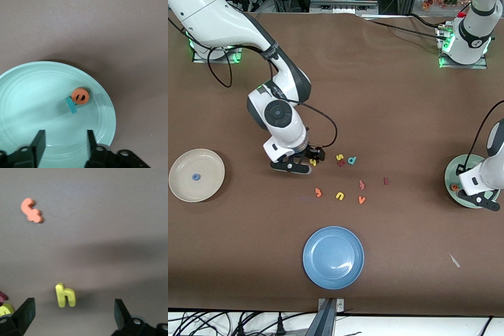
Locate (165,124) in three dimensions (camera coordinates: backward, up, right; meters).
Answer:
(-0.240, -0.069, 0.139)

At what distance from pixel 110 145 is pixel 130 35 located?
0.612 feet

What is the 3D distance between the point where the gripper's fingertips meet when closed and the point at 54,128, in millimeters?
63

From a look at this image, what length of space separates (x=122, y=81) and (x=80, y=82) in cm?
6.5

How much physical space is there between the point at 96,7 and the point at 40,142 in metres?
0.17

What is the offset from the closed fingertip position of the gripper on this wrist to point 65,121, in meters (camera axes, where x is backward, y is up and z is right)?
(-0.053, 0.004, -0.007)

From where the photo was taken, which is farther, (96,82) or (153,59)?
(153,59)

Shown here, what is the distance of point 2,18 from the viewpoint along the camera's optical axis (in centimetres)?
16.8

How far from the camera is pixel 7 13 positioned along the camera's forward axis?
16.7 cm

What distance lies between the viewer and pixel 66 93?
0.657 ft

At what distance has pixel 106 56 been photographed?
0.19 meters

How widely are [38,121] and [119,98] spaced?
135mm

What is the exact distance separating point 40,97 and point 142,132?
18.5cm

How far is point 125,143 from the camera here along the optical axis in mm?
247

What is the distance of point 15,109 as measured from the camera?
20.3 cm

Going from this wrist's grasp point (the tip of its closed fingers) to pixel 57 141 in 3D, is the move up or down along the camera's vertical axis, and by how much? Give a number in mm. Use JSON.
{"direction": "down", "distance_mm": 34}

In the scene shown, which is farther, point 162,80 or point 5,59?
point 162,80

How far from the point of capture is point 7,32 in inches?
6.84

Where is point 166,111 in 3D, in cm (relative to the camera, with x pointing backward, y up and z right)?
(-23.2, -4.6, 13.5)

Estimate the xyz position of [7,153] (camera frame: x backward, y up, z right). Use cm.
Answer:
(-21.2, -11.5, -12.6)

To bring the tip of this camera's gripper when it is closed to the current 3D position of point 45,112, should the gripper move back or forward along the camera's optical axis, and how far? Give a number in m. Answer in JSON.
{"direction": "forward", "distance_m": 0.046}

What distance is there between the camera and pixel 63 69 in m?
0.17

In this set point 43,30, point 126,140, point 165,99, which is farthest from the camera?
point 126,140

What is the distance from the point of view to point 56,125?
21.8cm

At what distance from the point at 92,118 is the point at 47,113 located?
2.82 inches

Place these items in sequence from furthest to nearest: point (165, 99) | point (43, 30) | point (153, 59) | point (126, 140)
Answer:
point (126, 140)
point (165, 99)
point (153, 59)
point (43, 30)
